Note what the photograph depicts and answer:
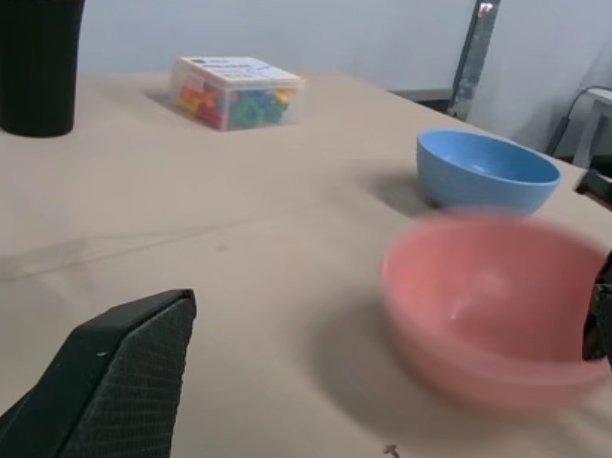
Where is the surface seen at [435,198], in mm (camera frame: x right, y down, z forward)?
(115, -27, 517)

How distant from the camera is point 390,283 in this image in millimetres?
294

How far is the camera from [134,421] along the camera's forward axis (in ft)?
0.25

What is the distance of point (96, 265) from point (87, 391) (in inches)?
12.17

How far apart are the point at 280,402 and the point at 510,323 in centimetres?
14.6

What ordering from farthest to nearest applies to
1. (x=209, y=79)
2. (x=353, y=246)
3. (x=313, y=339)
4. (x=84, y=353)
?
(x=209, y=79) → (x=353, y=246) → (x=313, y=339) → (x=84, y=353)

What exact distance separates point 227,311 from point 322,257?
0.313 feet

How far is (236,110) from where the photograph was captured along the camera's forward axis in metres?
0.63

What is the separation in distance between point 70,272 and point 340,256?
6.81 inches

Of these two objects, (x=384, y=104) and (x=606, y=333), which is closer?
(x=606, y=333)

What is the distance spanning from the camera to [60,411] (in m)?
0.06

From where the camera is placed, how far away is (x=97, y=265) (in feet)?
1.18

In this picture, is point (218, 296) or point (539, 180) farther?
point (539, 180)

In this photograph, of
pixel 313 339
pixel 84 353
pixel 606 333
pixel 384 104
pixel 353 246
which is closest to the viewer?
pixel 84 353

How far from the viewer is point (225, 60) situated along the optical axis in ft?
2.24

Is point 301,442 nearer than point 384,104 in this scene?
Yes

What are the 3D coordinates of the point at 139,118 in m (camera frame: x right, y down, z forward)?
(-0.171, -0.115, 0.624)

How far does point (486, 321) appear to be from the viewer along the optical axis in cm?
33.7

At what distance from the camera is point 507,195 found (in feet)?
1.57

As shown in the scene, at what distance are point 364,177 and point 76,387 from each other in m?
0.51

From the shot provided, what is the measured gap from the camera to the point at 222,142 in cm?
59.6

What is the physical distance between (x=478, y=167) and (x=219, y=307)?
0.35m

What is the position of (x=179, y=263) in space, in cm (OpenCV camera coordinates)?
(-7.9, 2.2, 37.3)
